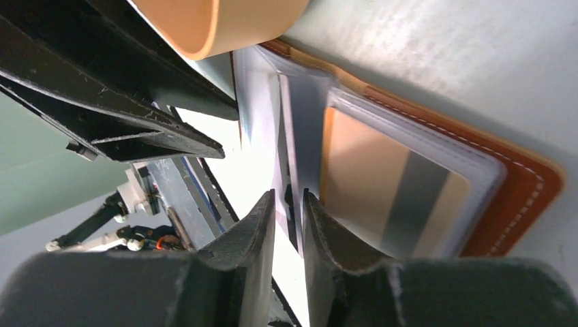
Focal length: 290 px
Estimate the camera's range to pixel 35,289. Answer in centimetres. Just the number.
3.1

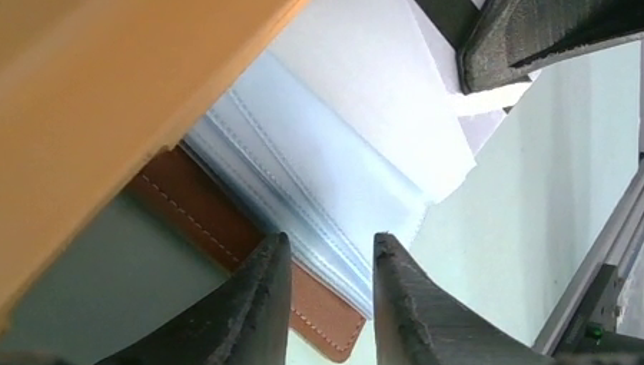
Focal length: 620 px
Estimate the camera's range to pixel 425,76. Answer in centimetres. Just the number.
17.2

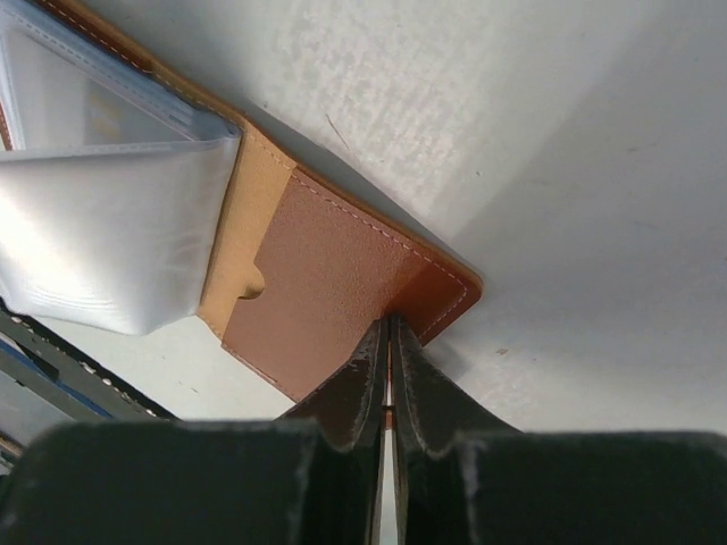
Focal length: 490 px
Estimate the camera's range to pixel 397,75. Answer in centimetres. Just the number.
10.1

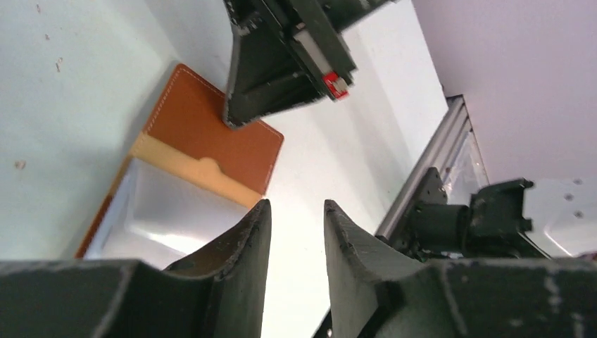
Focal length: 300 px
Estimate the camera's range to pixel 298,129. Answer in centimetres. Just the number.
28.8

